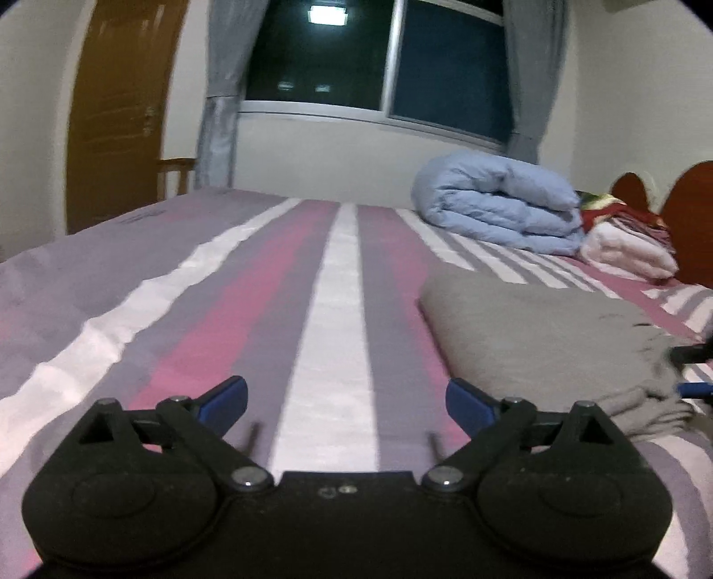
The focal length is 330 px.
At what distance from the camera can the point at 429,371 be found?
24.7 centimetres

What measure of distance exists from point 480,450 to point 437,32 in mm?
2183

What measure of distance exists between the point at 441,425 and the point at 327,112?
178.1 cm

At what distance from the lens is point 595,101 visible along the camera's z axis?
1308mm

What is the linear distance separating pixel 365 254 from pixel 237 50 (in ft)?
5.037

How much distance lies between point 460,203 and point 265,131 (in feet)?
3.964

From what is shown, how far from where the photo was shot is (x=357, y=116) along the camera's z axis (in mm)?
1599

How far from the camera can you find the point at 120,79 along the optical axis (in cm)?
126.7

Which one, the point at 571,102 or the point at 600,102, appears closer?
the point at 600,102

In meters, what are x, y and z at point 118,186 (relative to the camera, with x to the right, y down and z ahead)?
(-1.364, -0.689, 1.529)

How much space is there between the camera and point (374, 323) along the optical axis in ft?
1.039

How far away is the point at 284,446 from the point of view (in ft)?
0.534

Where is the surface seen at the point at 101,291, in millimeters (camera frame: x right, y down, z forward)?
(-273, -12, 293)

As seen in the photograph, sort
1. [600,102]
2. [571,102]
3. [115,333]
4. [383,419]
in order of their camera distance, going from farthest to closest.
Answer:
[571,102], [600,102], [115,333], [383,419]

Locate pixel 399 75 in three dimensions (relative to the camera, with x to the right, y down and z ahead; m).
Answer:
(0.285, -1.279, 1.534)

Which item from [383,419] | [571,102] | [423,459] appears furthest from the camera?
[571,102]

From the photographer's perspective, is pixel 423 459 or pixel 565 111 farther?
pixel 565 111

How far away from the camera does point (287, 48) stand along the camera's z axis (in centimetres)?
144.6

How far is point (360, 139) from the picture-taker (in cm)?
162.7

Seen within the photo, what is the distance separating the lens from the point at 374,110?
62.93 inches

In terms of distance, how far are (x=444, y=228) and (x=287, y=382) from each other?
2.599 feet

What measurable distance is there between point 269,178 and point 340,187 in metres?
0.384
